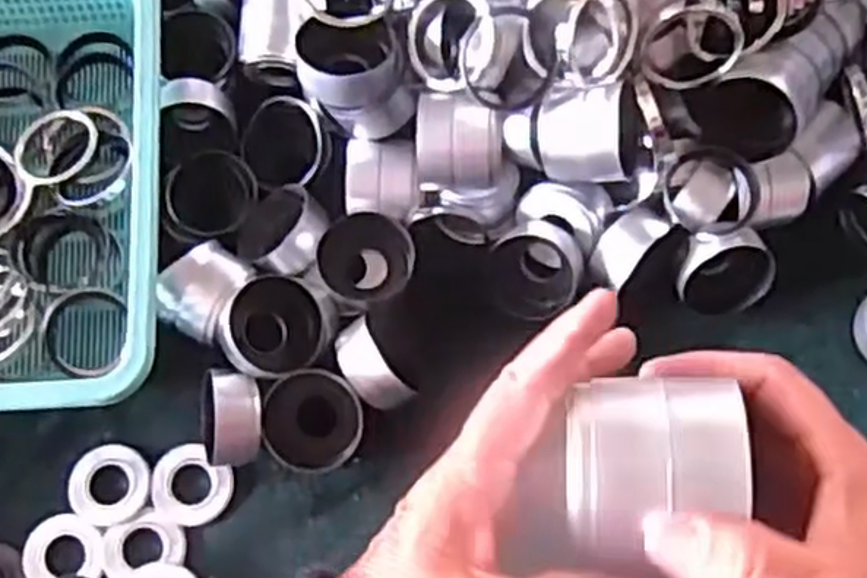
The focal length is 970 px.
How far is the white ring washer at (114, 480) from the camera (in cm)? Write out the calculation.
Opposite edges: (108, 443), (108, 528)
Physical size ≈ 6.2 cm
Size in pixels = 528 - 443 = 85 px
Distance = focal length × physical size / size in pixels = 970 × 6.2 / 85 = 70.8 cm
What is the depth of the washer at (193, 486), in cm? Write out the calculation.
Opposite edges: (150, 484), (236, 484)
Physical size ≈ 6.3 cm
Size in pixels = 236 - 150 = 86 px
Distance = focal length × physical size / size in pixels = 970 × 6.3 / 86 = 71.1 cm
